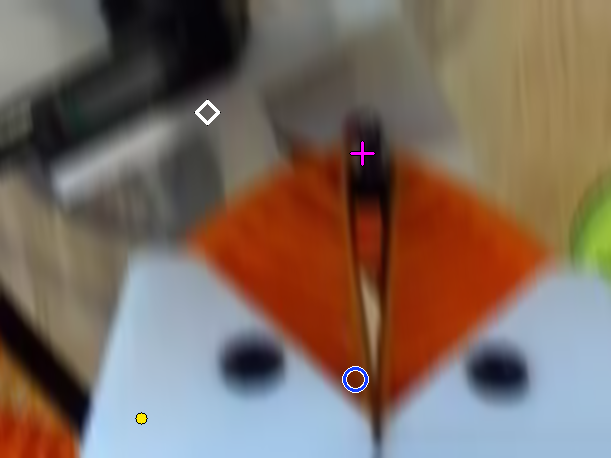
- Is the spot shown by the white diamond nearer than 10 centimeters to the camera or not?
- No.
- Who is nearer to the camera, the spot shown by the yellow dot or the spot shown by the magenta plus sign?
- The spot shown by the yellow dot.
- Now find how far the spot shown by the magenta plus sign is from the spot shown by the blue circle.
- About 5.6 centimeters.
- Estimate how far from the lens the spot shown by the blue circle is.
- About 15.0 centimeters.
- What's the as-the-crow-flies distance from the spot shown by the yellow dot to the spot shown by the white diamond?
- About 7.6 centimeters.
